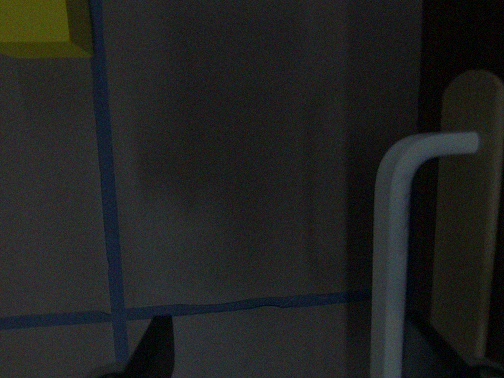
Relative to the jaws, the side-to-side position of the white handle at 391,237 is 0.04 m right.
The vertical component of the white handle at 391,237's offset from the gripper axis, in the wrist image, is 0.04 m up.
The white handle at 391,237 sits 0.14 m from the camera.
